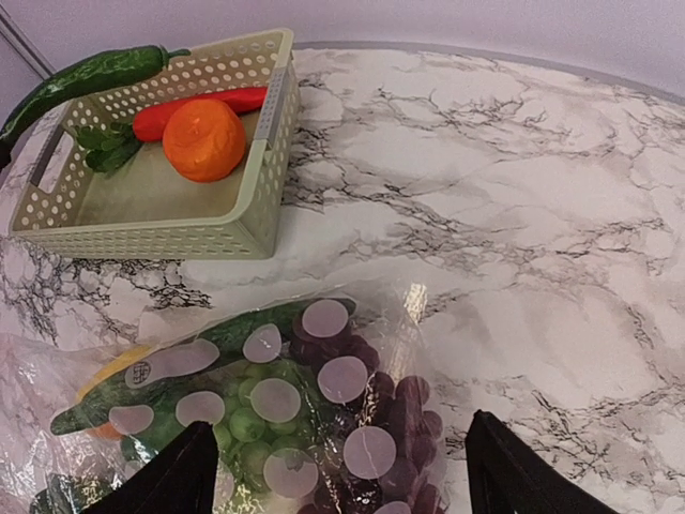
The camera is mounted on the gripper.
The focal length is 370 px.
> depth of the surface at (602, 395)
8.0 inches
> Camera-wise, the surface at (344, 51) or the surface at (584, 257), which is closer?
the surface at (584, 257)
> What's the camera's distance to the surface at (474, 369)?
9.2 inches
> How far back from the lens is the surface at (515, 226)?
10.5 inches
